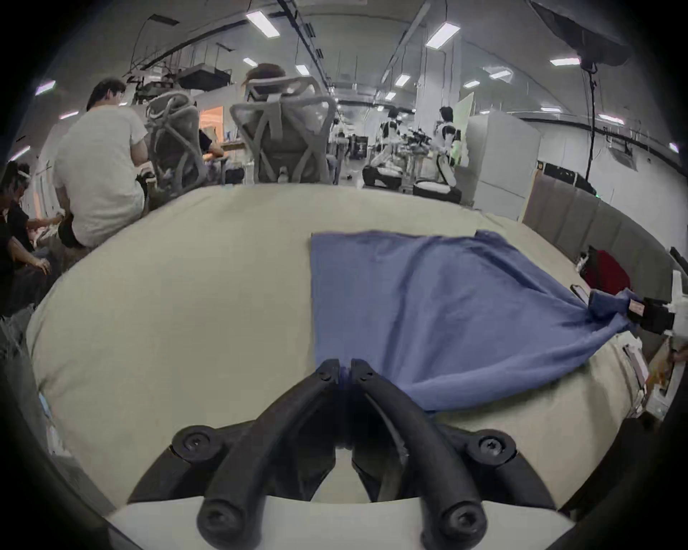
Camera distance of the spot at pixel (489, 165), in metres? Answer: It's roughly 2.208 m from the lens.
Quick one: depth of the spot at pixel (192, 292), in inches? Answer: Roughly 10.5 in.
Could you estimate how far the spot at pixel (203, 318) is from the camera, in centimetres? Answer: Its depth is about 22.8 cm.
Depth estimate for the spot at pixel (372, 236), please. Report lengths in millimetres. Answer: Around 428 mm.
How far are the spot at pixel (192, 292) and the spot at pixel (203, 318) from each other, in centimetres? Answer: About 7.1 cm.
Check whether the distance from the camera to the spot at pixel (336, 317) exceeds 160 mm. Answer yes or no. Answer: yes
